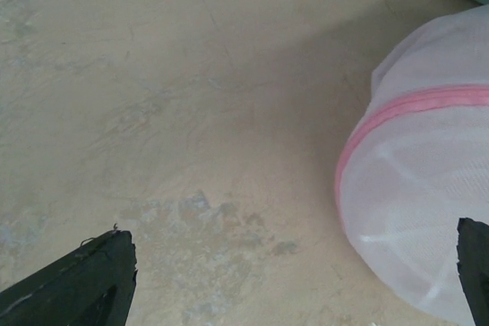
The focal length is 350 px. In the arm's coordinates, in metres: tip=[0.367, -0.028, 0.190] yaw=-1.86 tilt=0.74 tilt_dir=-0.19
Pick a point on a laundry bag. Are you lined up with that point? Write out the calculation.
Laundry bag: pixel (462, 133)
Spot straight below the gripper: (316, 232)
Gap right in the picture: about 0.066 m
Gap up in the picture: about 0.041 m
Picture right, in the arm's axes = (cos(yaw), sin(yaw)) = (cos(-1.86), sin(-1.86)) = (-0.285, -0.958)
Picture up, in the arm's axes = (-sin(yaw), cos(yaw)) = (0.958, -0.285)
Move = gap right * picture right + gap up * picture up = 0.066 * (-0.285, -0.958) + 0.041 * (0.958, -0.285) = (0.020, -0.075) m
Goal = tip + move = (0.367, -0.028) + (0.020, -0.075) = (0.387, -0.103) m
Length of the move = sqrt(0.020^2 + (-0.075)^2) = 0.078 m
Lined up (within 0.02 m)? 0.078 >= 0.02, so no
